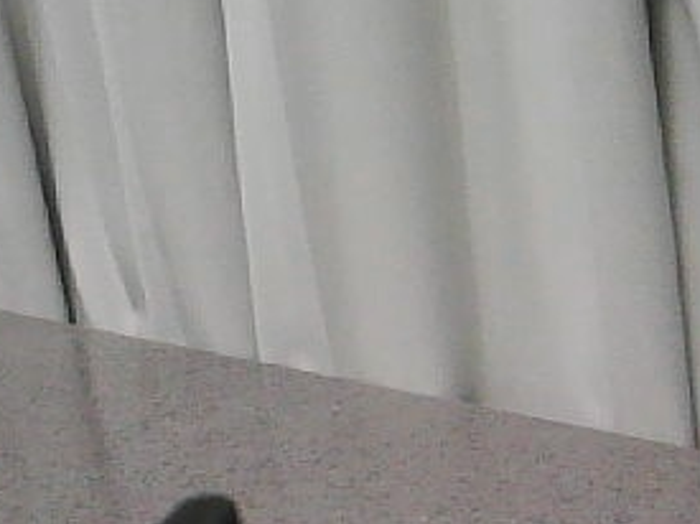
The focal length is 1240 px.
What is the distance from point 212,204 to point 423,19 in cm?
23.9

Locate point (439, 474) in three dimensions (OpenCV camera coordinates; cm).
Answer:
(5.3, 12.7, 74.8)

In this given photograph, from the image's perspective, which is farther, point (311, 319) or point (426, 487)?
point (311, 319)

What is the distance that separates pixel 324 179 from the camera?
86.0 cm

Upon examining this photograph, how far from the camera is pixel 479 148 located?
0.809 meters

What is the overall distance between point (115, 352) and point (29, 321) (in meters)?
0.142

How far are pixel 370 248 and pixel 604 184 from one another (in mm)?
194

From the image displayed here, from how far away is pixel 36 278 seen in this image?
3.684 ft

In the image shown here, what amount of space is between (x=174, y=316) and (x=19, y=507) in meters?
0.257

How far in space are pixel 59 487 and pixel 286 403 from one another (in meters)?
0.160

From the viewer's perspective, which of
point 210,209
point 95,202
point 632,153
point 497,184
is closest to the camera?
point 632,153

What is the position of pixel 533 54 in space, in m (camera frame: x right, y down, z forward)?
(0.110, -0.125, 0.738)

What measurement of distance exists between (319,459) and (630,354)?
0.674ft

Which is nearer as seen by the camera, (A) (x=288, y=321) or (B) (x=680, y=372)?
(B) (x=680, y=372)

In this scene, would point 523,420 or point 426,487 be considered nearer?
point 426,487

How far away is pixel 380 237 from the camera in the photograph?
0.850 metres

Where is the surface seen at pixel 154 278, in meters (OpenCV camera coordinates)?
(-0.152, 0.013, 1.007)

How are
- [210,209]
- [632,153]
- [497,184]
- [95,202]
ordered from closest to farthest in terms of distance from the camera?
[632,153] → [497,184] → [210,209] → [95,202]

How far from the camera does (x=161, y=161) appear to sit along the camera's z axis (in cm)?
94.6

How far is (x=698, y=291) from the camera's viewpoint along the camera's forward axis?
71.9 cm

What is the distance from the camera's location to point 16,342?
1081 mm

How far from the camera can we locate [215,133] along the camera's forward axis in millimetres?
933

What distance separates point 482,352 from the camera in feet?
2.814
